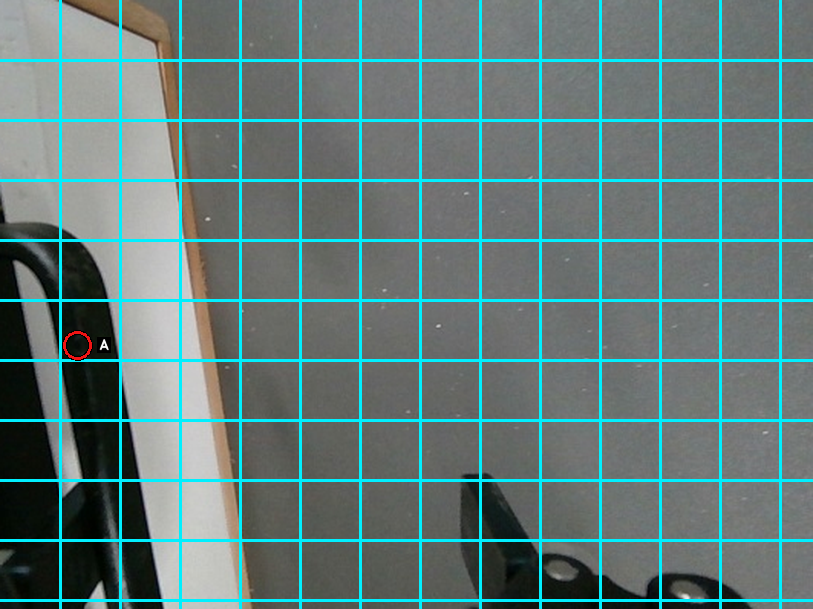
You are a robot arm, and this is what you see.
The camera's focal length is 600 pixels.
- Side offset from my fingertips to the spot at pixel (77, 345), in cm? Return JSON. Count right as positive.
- {"right_cm": -4.0}
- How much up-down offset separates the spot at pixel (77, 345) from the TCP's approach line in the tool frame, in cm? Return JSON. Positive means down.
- {"down_cm": -5.5}
